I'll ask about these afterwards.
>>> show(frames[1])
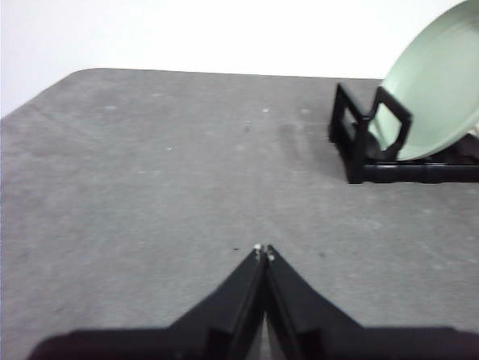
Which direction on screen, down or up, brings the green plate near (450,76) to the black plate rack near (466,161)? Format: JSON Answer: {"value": "down"}
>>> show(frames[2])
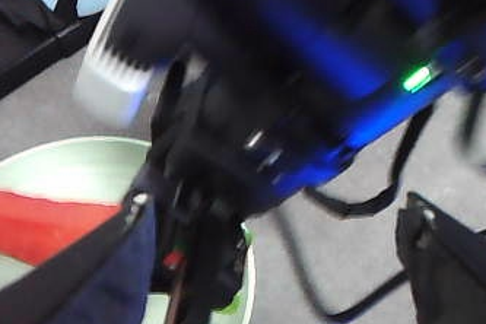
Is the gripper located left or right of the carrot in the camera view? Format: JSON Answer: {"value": "right"}
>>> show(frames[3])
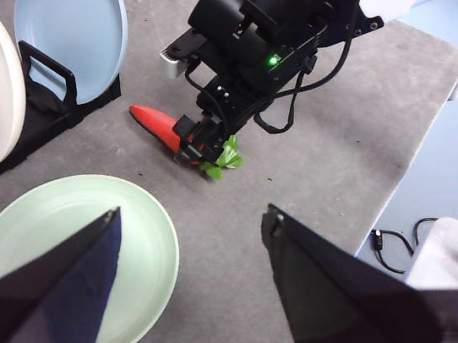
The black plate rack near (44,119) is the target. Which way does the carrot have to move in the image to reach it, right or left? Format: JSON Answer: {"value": "left"}
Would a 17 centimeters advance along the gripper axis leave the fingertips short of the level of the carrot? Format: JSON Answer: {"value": true}
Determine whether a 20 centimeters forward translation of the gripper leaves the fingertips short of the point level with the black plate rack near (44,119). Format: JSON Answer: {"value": true}
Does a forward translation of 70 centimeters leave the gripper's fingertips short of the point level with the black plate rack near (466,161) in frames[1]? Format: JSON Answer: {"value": false}
